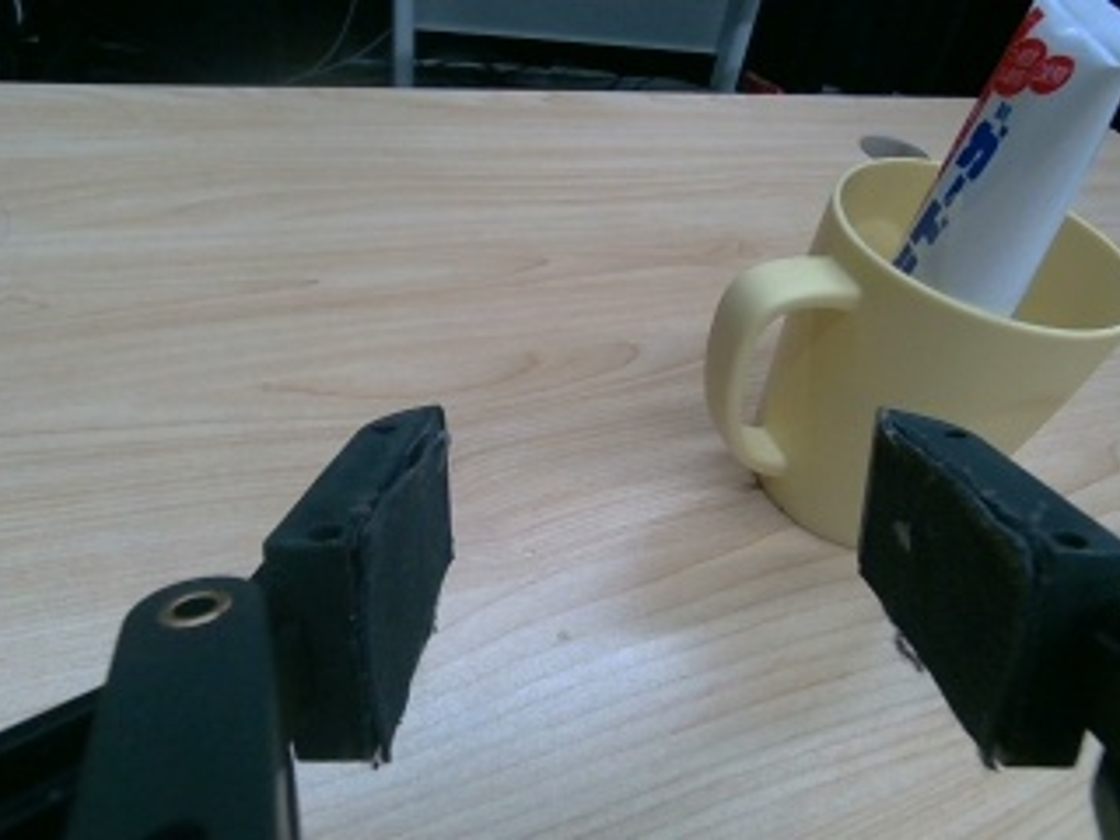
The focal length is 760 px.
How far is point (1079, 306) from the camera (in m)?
0.222
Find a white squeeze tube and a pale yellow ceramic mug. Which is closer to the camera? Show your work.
White squeeze tube: at (1023, 148), depth ~ 16.5 cm
Pale yellow ceramic mug: at (890, 344), depth ~ 19.6 cm
Comparison: 16.5 < 19.6
Closer to the camera: white squeeze tube
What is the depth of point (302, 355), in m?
0.272
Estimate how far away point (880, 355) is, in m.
0.200
